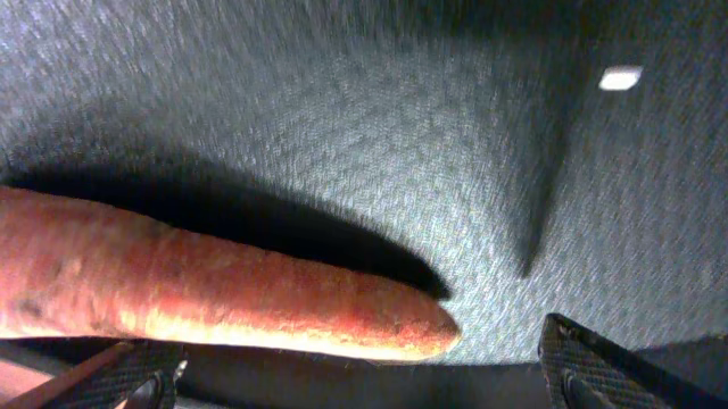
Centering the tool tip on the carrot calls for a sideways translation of 5.5 cm to the left.
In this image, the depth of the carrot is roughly 8.1 cm.
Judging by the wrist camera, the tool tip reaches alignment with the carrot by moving up.
